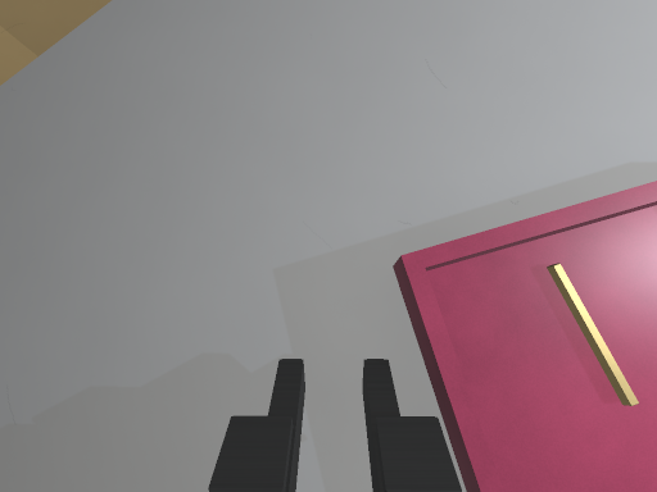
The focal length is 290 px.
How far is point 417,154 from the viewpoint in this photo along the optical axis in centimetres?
16.6

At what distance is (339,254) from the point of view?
16.1cm

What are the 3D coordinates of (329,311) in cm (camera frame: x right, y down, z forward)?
(0.0, 3.5, 15.6)

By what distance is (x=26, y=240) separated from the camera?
189 mm

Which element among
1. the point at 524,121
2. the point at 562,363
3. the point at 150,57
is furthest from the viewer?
the point at 150,57

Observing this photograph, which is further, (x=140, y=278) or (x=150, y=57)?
(x=150, y=57)

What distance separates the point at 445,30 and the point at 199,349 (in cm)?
23.7

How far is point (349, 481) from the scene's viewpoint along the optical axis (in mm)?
140

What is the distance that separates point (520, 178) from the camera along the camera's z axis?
0.156m

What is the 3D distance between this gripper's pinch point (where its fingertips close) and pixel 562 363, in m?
0.106

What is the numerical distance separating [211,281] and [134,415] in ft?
0.271

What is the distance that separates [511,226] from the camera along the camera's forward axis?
0.376ft

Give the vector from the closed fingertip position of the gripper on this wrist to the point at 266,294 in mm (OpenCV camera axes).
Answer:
(-37, -30, 31)

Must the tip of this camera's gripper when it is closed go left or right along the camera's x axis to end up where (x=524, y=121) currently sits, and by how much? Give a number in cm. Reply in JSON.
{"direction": "right", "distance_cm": 10.6}

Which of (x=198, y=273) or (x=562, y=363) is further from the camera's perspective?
(x=198, y=273)

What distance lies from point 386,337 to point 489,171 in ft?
0.346

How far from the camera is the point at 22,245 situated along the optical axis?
7.45 inches

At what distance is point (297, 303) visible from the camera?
0.523ft

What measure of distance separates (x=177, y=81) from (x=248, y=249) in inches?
5.08

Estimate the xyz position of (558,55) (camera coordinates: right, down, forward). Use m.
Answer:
(0.131, -0.108, 0.166)

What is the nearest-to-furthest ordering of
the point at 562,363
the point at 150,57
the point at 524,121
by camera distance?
the point at 562,363 < the point at 524,121 < the point at 150,57

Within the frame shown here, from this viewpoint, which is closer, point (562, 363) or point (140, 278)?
point (562, 363)

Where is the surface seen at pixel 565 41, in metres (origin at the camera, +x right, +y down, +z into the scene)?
(0.135, -0.117, 0.167)

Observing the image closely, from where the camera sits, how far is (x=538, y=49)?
0.168 m

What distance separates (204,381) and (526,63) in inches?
9.99

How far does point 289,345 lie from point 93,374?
0.116m
